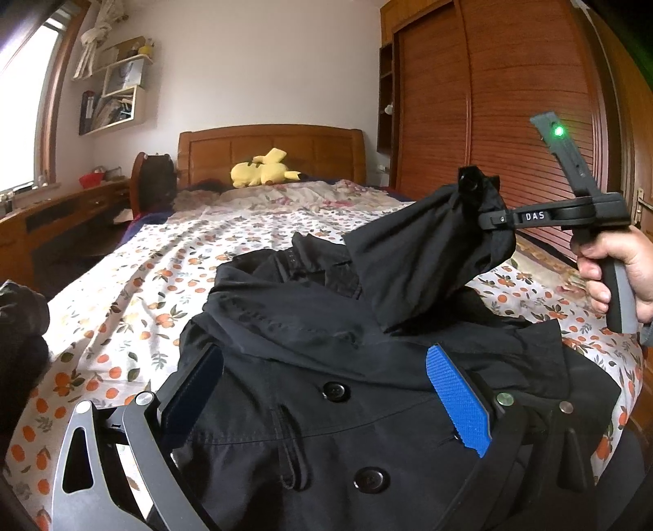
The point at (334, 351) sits 27.9 centimeters from the camera.
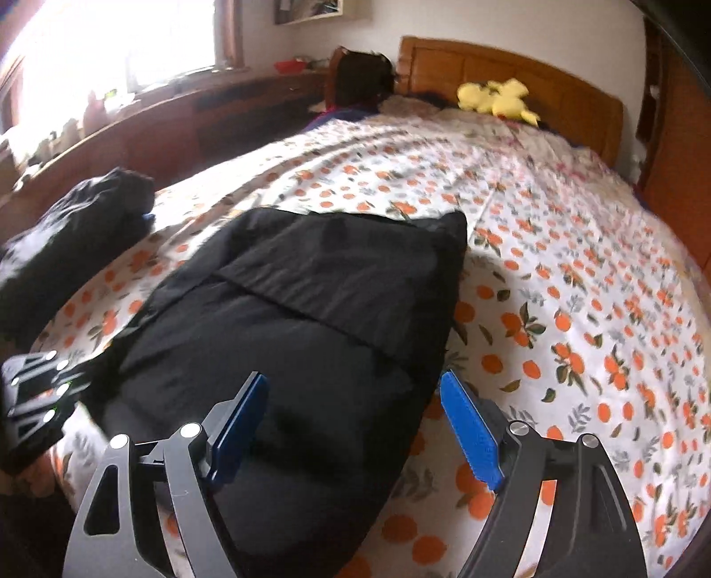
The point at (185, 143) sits 85.8 centimeters from the camera.
